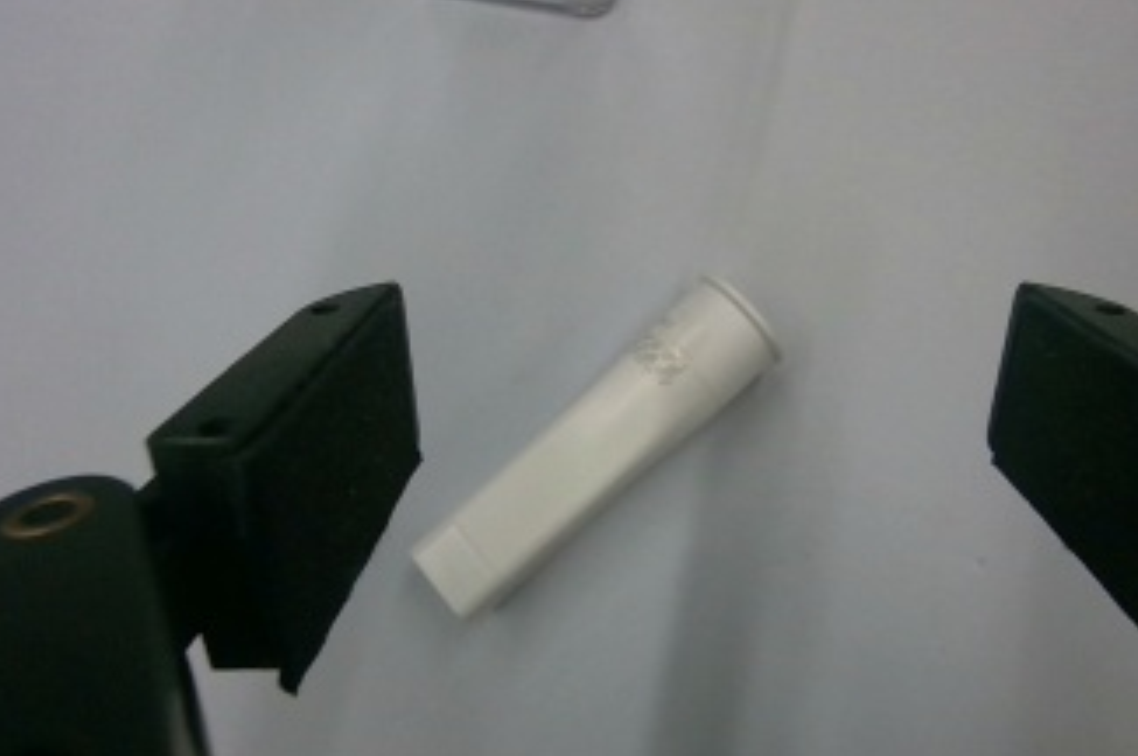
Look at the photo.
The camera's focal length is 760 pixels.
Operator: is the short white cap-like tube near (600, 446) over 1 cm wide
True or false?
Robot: true
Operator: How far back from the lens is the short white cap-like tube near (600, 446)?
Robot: 15.9 cm
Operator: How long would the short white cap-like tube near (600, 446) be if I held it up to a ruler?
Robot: 8.9 cm
